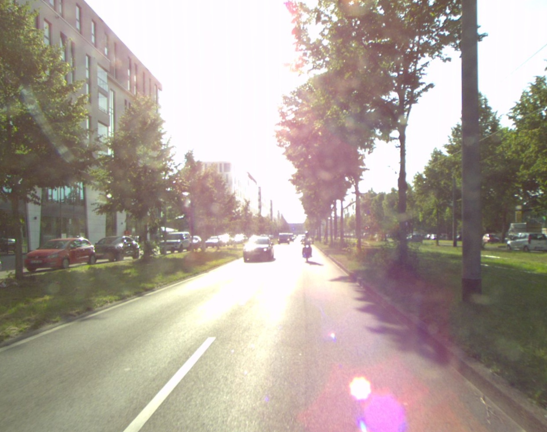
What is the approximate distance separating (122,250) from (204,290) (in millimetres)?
13897

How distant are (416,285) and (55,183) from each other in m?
10.9

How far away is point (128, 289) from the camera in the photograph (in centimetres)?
1239

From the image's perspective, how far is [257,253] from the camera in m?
24.7

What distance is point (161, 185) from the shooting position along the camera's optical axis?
76.2 ft

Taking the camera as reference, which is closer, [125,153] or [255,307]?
[255,307]

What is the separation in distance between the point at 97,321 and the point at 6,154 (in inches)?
275

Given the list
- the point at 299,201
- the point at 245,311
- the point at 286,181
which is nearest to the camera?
the point at 245,311

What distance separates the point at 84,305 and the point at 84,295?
71.1 inches

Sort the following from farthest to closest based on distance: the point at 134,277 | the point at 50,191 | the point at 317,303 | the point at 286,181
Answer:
the point at 286,181, the point at 134,277, the point at 50,191, the point at 317,303

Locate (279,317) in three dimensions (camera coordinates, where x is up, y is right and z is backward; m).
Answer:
(-2.06, 0.15, -7.96)

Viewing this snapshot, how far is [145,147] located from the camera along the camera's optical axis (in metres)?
22.5

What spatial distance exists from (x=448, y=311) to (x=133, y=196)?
1631 cm

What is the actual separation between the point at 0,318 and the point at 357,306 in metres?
7.51

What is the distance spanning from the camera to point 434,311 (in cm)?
735

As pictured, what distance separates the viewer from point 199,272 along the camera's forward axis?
1794cm

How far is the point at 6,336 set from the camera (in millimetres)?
6878

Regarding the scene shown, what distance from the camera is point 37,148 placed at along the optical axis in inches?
475

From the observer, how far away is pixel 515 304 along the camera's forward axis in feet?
27.0

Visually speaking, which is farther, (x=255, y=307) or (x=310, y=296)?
(x=310, y=296)

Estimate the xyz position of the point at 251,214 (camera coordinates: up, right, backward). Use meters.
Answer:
(0.15, -3.11, -61.10)

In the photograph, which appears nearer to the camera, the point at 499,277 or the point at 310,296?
the point at 310,296

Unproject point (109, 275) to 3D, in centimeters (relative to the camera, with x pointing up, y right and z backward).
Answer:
(-244, -662, -1663)
